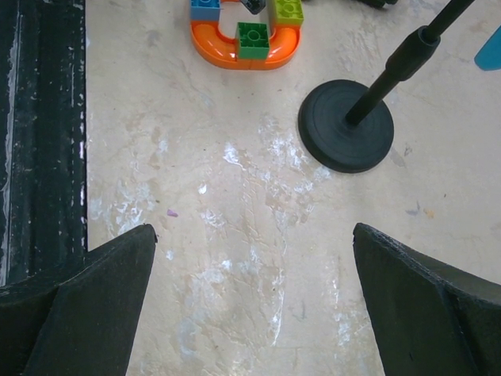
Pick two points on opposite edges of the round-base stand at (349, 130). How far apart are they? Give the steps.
Physical span ≈ 10.7 cm
Opposite edges: (309, 93), (381, 159)
Apparent span = √((381 − 309)² + (159 − 93)²) = 98 px
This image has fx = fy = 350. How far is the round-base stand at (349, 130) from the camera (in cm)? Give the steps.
Depth = focal length × physical span / apparent span = 350 × 10.7 / 98 = 38.2 cm
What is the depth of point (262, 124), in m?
0.374
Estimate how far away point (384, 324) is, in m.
0.114
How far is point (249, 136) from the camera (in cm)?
36.7
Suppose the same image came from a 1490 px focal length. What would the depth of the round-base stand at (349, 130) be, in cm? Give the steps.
Depth = focal length × physical span / apparent span = 1490 × 10.7 / 98 = 162.7 cm
